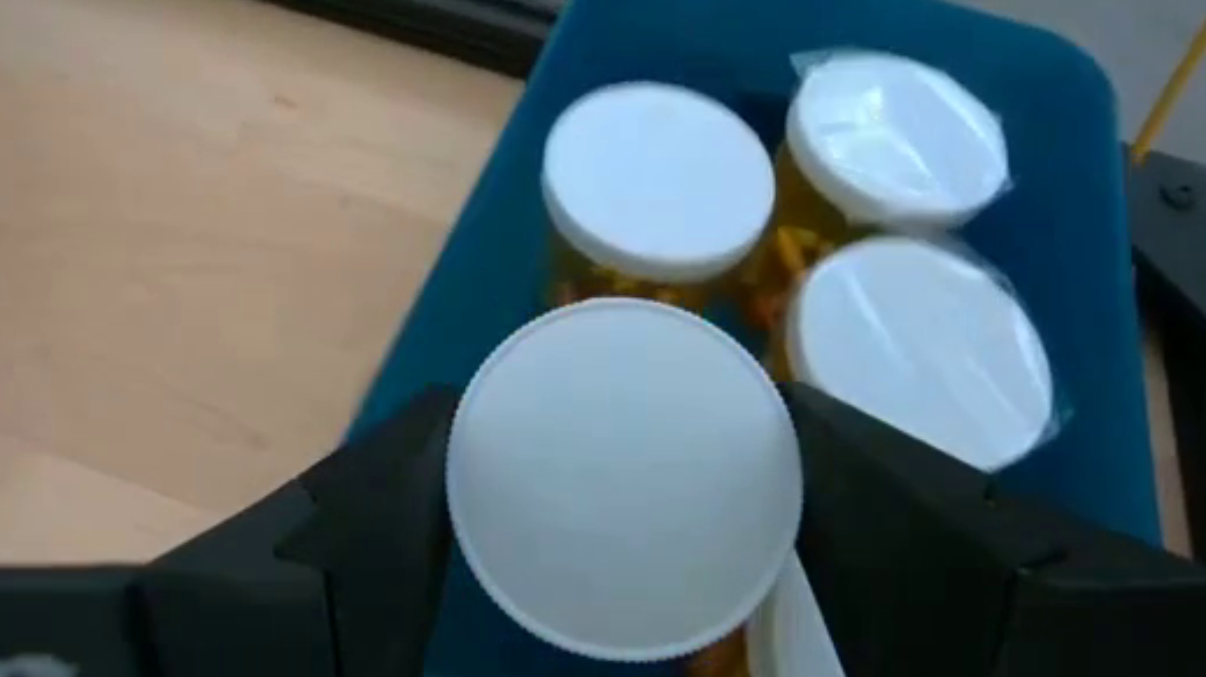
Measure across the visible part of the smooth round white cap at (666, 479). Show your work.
Real size ≈ 4.4 cm
Edges: (448, 479), (799, 479)
Size in the image = 799 - 448 = 351 px
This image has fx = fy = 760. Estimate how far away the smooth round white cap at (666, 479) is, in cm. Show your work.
Depth = focal length × real size / size in the image = 760 × 4.4 / 351 = 9.5 cm
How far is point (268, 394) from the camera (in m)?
0.18
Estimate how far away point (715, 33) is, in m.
0.18
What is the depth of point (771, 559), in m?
0.09
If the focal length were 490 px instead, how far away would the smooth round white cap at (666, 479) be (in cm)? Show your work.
Depth = focal length × real size / size in the image = 490 × 4.4 / 351 = 6.1 cm
